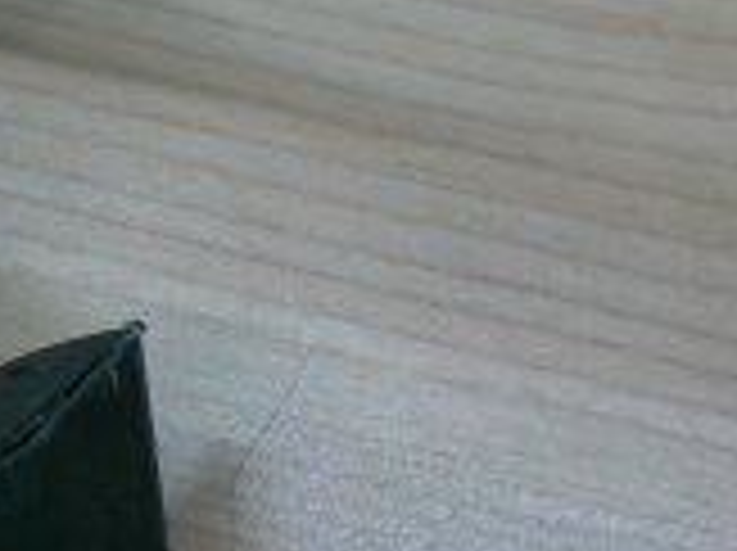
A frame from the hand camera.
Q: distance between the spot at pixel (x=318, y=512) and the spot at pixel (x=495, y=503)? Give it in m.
0.018 m
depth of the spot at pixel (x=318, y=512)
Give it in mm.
100 mm
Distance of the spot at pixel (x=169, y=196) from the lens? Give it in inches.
4.8 in
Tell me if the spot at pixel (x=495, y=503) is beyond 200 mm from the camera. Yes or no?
no
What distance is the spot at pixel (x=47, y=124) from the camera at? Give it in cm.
12.9 cm
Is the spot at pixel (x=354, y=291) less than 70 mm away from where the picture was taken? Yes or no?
no
